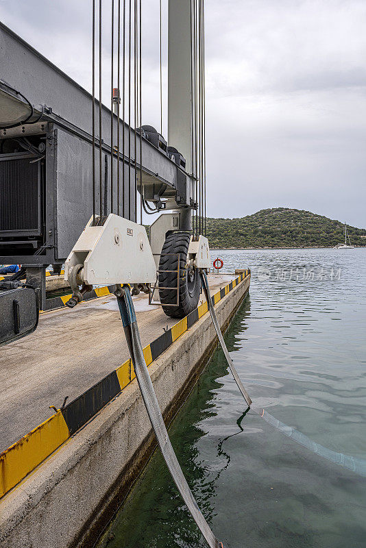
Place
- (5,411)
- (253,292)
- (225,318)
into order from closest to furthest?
1. (5,411)
2. (225,318)
3. (253,292)

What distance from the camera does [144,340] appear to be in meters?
4.56

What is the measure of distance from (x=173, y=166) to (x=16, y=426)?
5.55 m

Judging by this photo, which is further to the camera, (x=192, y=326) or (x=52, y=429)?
(x=192, y=326)

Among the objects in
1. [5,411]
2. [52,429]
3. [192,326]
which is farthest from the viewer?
[192,326]

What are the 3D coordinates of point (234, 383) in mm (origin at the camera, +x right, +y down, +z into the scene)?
(694, 1474, 5191)

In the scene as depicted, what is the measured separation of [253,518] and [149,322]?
3349 mm

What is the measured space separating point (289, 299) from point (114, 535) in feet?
39.0

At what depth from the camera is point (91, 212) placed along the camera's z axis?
434cm

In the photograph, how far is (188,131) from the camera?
8406 millimetres

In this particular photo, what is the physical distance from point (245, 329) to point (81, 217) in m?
5.52

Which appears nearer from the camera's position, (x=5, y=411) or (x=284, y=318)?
(x=5, y=411)

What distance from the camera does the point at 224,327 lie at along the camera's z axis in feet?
27.4

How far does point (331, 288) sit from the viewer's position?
55.1 ft

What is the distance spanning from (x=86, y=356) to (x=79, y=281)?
205cm

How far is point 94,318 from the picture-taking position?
5945 mm

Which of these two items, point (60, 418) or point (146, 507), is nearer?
point (60, 418)

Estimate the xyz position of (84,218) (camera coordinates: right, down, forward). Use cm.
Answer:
(-107, -61, 422)

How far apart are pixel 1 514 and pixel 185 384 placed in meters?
3.31

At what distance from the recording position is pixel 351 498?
2.78 m

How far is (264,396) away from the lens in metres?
4.68

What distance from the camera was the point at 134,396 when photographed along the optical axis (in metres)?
2.94

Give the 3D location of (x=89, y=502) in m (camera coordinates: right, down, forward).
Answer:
(-0.54, 1.31, 2.22)
